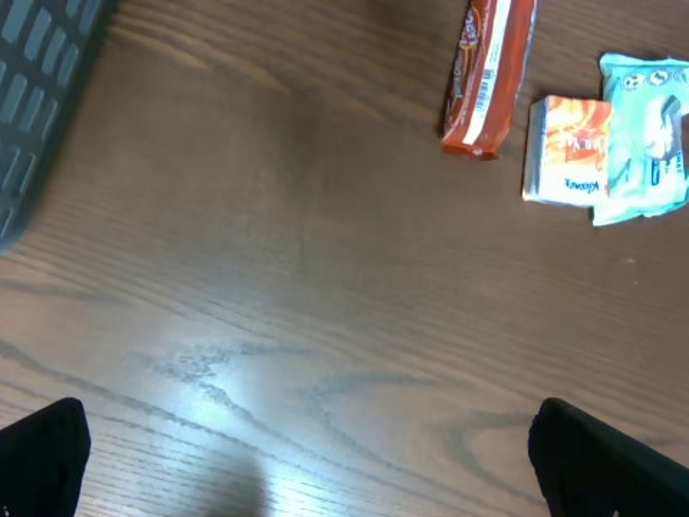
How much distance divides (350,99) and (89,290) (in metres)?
0.24

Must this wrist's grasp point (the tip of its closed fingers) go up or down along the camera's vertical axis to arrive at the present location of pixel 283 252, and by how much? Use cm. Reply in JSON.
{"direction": "up", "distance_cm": 3.9}

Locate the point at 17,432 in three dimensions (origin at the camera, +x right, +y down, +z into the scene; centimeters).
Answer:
(-5.4, 2.9, 7.2)

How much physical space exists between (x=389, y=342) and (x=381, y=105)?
0.584 feet

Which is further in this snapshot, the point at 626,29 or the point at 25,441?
the point at 626,29

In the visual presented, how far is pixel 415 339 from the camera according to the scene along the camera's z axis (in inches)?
14.11

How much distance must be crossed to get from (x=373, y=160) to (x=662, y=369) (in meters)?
0.29

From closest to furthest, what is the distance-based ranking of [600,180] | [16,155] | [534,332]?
[16,155] < [600,180] < [534,332]

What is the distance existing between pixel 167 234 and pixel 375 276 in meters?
0.16

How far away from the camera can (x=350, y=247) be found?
35.0 centimetres

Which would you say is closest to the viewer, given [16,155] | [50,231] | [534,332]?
[16,155]

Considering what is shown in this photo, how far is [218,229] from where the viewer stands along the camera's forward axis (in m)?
0.33

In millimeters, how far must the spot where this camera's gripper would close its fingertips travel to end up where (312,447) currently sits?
274

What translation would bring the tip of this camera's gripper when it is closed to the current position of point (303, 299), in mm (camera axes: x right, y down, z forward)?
(-22, -4, 249)

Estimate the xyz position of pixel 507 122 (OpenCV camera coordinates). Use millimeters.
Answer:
(114, -95, 336)

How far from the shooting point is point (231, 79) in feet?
1.10

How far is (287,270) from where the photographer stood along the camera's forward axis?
0.34m

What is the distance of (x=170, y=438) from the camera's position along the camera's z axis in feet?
1.08

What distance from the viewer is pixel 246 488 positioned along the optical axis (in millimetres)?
338

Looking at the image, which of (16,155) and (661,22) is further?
(661,22)

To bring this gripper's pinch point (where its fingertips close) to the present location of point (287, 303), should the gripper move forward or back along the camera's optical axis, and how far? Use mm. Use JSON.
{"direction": "forward", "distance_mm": 248}

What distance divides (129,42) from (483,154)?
10.59 inches

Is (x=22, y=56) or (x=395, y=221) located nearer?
(x=22, y=56)

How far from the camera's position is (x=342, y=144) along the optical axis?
0.35 metres

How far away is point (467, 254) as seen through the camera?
0.36 m

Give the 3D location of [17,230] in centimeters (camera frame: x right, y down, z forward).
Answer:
(-22.6, -1.9, 30.4)
